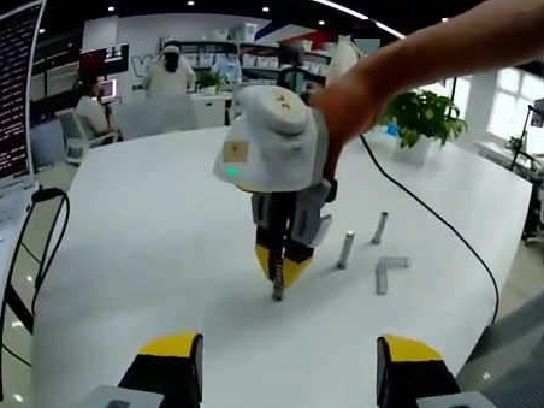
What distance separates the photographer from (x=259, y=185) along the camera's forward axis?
17.6 centimetres

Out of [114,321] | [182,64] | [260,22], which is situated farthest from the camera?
[260,22]

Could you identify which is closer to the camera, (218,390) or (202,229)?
(218,390)

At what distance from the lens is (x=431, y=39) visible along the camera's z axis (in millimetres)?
155

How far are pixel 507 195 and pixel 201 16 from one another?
20.485 feet

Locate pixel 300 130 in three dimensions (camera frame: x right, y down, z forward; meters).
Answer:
(0.017, -0.046, 0.155)

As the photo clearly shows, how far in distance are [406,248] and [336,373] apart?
0.273 metres

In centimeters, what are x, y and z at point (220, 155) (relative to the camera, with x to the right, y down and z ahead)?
(-3.9, -3.6, 18.7)

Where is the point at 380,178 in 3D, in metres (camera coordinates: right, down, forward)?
(0.317, -0.078, 0.696)

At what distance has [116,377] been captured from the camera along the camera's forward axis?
177 mm

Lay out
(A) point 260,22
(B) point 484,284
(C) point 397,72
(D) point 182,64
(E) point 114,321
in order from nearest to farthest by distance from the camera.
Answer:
1. (C) point 397,72
2. (E) point 114,321
3. (B) point 484,284
4. (D) point 182,64
5. (A) point 260,22

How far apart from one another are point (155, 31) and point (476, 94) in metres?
7.108

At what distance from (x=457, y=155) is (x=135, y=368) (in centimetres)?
173.8

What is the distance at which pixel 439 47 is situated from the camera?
15.3 centimetres

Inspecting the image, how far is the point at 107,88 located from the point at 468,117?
6493mm

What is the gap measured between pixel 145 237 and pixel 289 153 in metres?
0.326

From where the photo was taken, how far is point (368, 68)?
0.621 feet

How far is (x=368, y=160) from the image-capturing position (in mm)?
843

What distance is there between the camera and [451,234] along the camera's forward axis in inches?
17.62

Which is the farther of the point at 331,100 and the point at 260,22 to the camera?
the point at 260,22

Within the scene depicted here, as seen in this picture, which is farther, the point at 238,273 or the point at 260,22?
the point at 260,22

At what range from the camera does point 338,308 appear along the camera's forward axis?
0.932 feet

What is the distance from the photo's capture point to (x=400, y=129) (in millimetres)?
834
